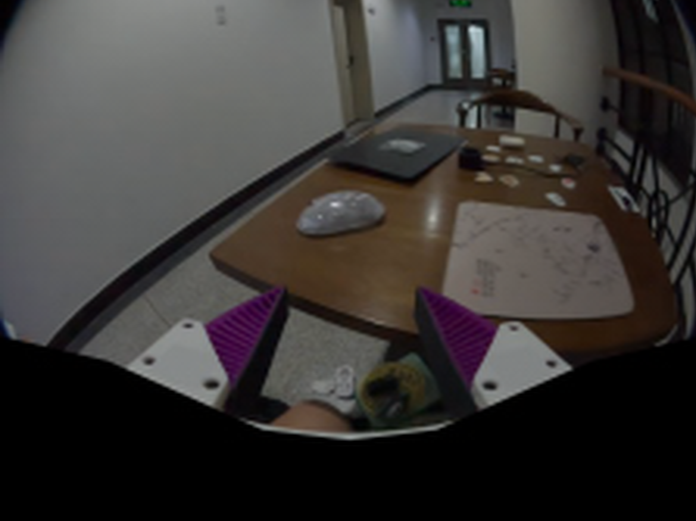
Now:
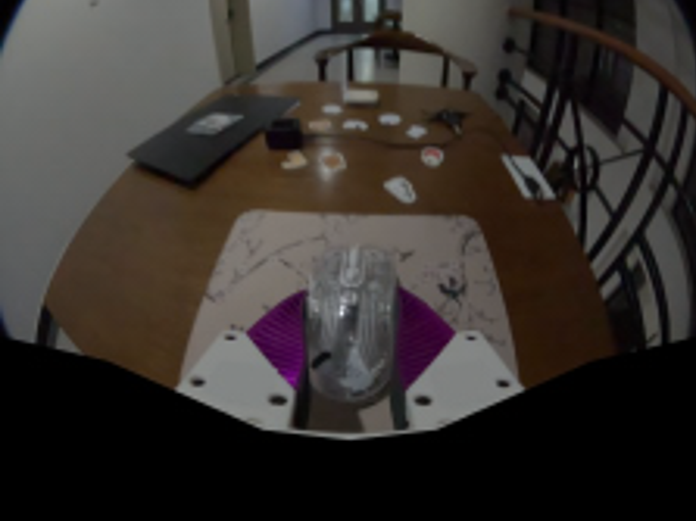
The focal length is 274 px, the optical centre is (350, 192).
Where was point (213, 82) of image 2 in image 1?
[337, 124]
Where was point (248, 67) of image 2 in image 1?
[367, 114]
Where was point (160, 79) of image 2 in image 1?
[286, 113]
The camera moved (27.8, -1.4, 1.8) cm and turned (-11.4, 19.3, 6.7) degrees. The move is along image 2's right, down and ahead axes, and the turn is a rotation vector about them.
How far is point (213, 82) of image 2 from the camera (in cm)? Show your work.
Match in image 1: (337, 124)
Lens distortion: too large to triangulate
Estimated depth ≈ 261.1 cm
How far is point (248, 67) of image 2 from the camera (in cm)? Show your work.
Match in image 1: (367, 114)
Lens distortion: too large to triangulate
Estimated depth ≈ 342.6 cm
